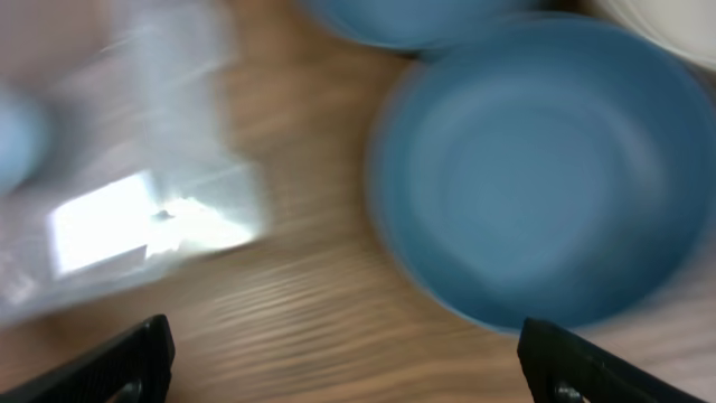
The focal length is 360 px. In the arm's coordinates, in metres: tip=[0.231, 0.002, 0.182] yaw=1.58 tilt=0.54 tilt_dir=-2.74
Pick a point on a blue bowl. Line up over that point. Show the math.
Blue bowl: pixel (543, 156)
Going straight down, the gripper lands at: (410, 264)
Error right in the image ≈ 0.097 m
Error up in the image ≈ 0.080 m
Image right, in the arm's axes = (cos(yaw), sin(yaw)) = (cos(1.58), sin(1.58)) = (-0.009, 1.000)
Image up, in the arm's axes = (-sin(yaw), cos(yaw)) = (-1.000, -0.009)
Move = error right × image right + error up × image up = 0.097 × (-0.009, 1.000) + 0.080 × (-1.000, -0.009) = (-0.081, 0.096) m
Target = tip + move = (0.231, 0.002) + (-0.081, 0.096) = (0.150, 0.098) m
Length of the move = √((-0.081)² + 0.096²) = 0.126 m
Lined up before moving (within 0.02 m)? 0.126 ≥ 0.02, so no
